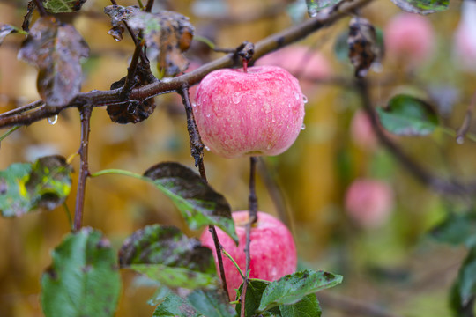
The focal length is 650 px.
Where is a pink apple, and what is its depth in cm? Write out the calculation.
Location: (249, 111)
Edge pixels: (195, 115), (303, 106)
Span in pixels = √((303 − 195)² + (115 − 106)²) = 108 px
Physical span ≈ 8.7 cm
Depth = focal length × physical span / span in pixels = 650 × 8.7 / 108 = 52.4 cm
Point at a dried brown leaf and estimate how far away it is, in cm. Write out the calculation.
Location: (55, 59)
Edge pixels: (47, 17), (64, 104)
Span in pixels = √((64 − 47)² + (104 − 17)²) = 89 px
Physical span ≈ 5.5 cm
Depth = focal length × physical span / span in pixels = 650 × 5.5 / 89 = 40.2 cm
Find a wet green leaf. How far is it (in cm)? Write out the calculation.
Location: (169, 258)
Edge pixels: (123, 243), (216, 274)
Span in pixels = √((216 − 123)² + (274 − 243)²) = 98 px
Physical span ≈ 6.0 cm
Depth = focal length × physical span / span in pixels = 650 × 6.0 / 98 = 39.8 cm
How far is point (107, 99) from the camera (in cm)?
45.7
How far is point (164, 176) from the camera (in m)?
0.440
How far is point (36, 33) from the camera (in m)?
0.403
